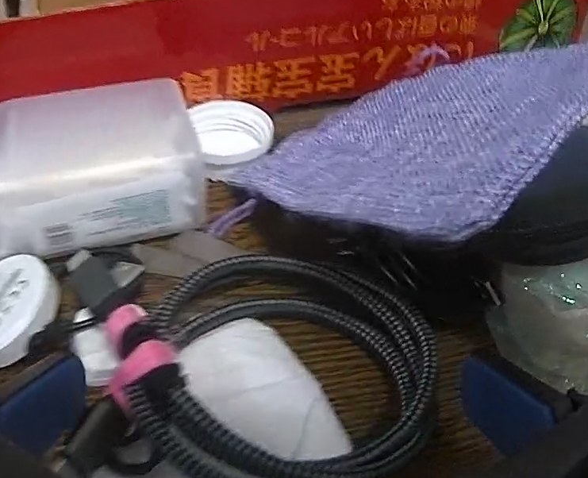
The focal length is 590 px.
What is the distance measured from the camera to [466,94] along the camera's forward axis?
0.612 feet

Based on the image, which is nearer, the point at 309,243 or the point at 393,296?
the point at 393,296

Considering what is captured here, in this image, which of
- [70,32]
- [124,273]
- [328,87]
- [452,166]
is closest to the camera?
[452,166]

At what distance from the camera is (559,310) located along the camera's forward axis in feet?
0.51

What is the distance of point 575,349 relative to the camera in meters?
0.16

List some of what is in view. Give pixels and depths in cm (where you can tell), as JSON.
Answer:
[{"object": "red cardboard box", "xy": [279, 36], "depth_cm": 24.7}, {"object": "purple cloth", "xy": [444, 148], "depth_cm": 16.1}, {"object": "coiled black cable", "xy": [301, 379]}, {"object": "round white puck", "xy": [6, 321], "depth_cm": 16.5}, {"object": "crumpled clear wrapper", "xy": [581, 314]}, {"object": "frosted plastic box", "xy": [85, 175], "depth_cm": 18.8}]

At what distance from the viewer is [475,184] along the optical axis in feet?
0.42

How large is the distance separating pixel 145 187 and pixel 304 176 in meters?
0.06

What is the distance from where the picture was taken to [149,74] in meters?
0.24

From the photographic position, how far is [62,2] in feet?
1.24

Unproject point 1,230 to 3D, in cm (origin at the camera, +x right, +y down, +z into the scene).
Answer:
(-9.8, -0.2, 18.2)

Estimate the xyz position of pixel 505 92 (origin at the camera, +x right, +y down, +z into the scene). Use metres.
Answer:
(0.064, -0.043, 0.166)

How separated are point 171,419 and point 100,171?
0.295 feet

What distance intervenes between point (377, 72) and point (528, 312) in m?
0.16

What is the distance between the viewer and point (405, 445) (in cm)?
14.8

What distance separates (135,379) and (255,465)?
39 mm

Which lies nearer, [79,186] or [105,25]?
[79,186]

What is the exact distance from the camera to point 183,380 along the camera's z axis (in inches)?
5.81
